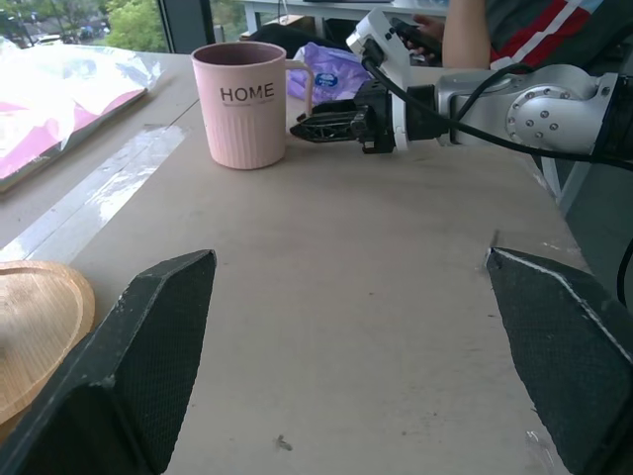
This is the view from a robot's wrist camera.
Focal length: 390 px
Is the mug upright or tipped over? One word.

Upright

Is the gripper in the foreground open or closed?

It's open.

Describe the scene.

A pink mug with lettering on it stands on a brownish table, with another robot arm reaching in from the right near its handle. A round wooden item sits at the left edge, and a shiny pink and silver package lies at the upper left. Behind the table are a purple plastic item, part of a person, and windows with greenery outside.

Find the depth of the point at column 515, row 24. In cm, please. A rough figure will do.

89 cm

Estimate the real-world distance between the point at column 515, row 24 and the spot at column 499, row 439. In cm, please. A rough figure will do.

99 cm

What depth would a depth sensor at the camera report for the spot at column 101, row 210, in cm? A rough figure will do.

34 cm

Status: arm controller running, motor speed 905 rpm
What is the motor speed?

905 rpm

